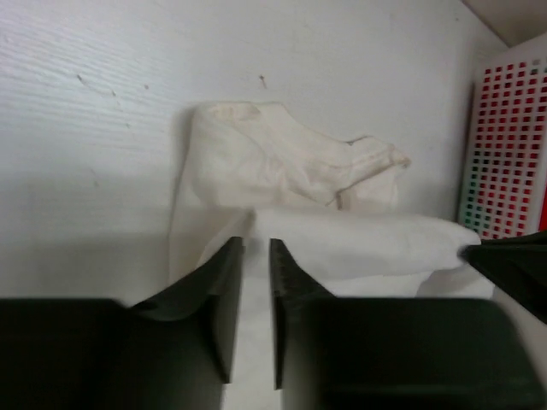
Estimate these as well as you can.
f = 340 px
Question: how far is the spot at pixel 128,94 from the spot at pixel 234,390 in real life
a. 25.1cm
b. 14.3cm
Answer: a

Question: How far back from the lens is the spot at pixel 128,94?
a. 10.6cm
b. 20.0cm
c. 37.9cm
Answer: b

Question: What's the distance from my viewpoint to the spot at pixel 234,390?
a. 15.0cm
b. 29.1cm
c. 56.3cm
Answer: b

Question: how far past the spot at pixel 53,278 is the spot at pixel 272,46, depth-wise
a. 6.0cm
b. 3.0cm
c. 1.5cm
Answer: a

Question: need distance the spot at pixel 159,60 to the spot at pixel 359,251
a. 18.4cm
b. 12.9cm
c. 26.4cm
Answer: a

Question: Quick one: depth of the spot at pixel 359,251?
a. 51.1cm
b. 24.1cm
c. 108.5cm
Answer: b

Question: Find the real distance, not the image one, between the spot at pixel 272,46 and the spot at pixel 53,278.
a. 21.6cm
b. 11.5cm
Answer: a

